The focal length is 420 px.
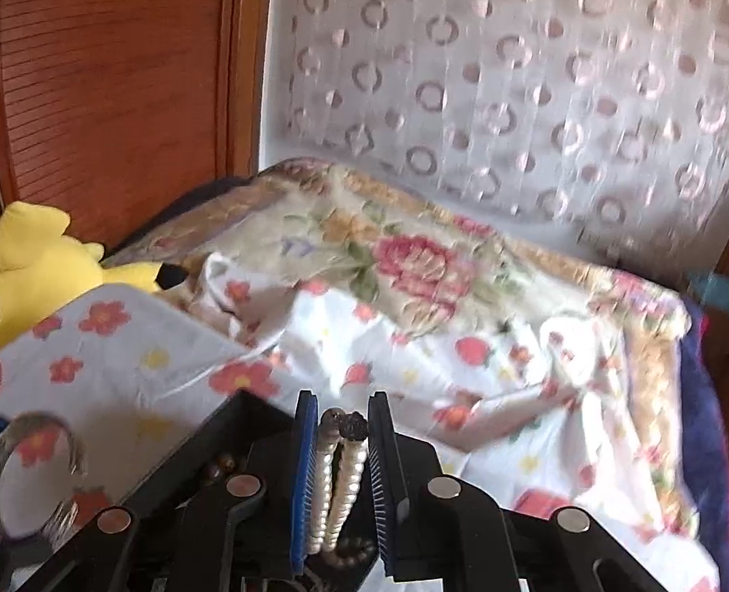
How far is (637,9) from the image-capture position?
3.787 feet

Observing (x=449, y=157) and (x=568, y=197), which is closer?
(x=568, y=197)

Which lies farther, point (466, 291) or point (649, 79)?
point (649, 79)

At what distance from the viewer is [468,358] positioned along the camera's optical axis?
77.2 centimetres

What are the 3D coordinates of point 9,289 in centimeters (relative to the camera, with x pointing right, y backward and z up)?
(-55.6, -48.8, 1.2)

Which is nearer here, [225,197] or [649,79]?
[225,197]

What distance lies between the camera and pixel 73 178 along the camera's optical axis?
2.411ft

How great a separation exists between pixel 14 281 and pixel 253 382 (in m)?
0.50

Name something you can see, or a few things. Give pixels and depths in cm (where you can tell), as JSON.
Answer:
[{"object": "silver bangle", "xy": [31, 476]}, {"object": "wooden wardrobe", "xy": [37, 67], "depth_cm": 53.2}, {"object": "box", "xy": [236, 435], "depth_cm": 25.8}, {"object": "pearl necklace", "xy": [338, 490]}]

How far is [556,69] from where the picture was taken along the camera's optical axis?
4.790ft

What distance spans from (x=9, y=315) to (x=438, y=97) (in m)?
1.79

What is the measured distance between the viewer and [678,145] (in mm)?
1359

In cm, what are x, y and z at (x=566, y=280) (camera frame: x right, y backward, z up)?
(56.4, -108.4, 4.5)

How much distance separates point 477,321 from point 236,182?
0.83m

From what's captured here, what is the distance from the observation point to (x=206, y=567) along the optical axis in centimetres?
5.4

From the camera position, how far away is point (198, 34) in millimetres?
894

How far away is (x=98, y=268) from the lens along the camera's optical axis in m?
0.62

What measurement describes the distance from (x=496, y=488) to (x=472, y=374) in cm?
46.6
